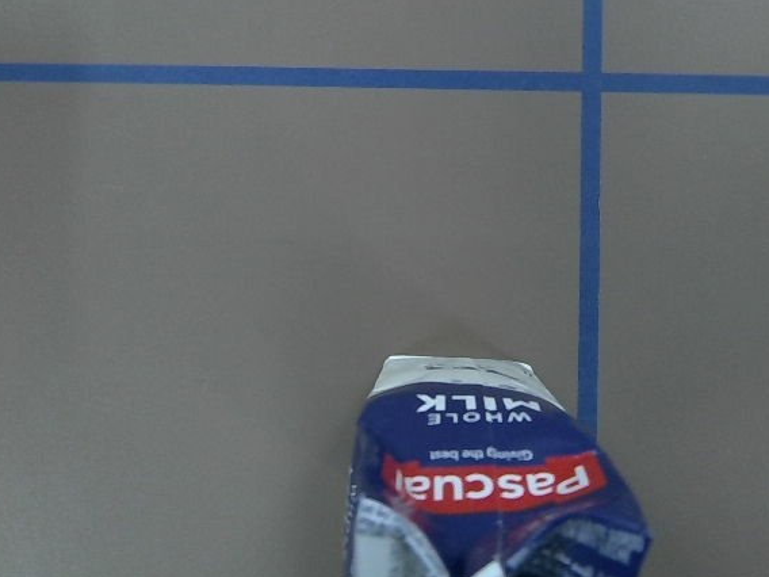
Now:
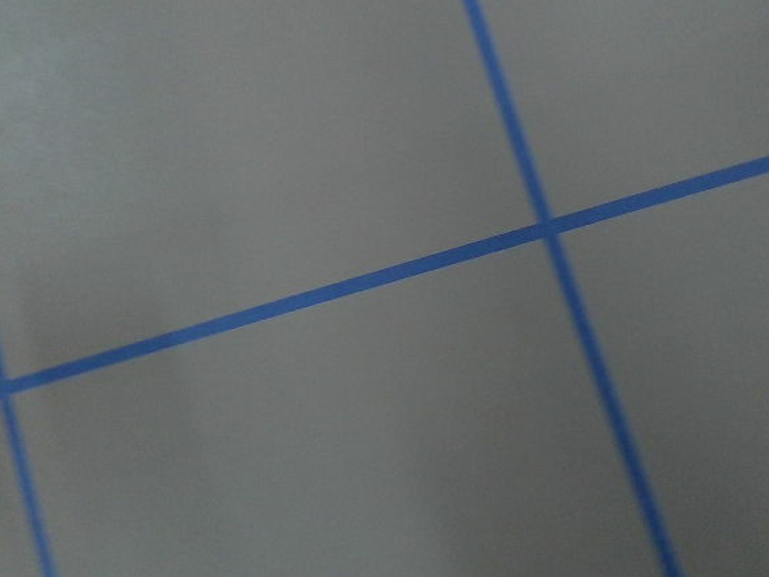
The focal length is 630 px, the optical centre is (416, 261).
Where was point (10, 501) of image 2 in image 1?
out of view
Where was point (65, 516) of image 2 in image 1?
out of view
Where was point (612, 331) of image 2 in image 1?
[630, 210]
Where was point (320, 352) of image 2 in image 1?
[253, 133]
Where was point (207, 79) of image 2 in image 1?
out of view
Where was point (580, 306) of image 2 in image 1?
[599, 169]
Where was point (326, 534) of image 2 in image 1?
[198, 361]
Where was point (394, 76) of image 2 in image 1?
out of view
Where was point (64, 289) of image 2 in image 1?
out of view
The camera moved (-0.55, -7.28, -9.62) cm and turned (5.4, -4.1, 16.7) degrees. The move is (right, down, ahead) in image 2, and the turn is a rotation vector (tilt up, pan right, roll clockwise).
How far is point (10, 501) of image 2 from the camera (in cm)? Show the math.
Match in image 1: out of view, so can't triangulate
Depth: about 44.2 cm
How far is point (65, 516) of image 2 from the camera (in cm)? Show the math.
Match in image 1: out of view, so can't triangulate
Depth: about 43.6 cm
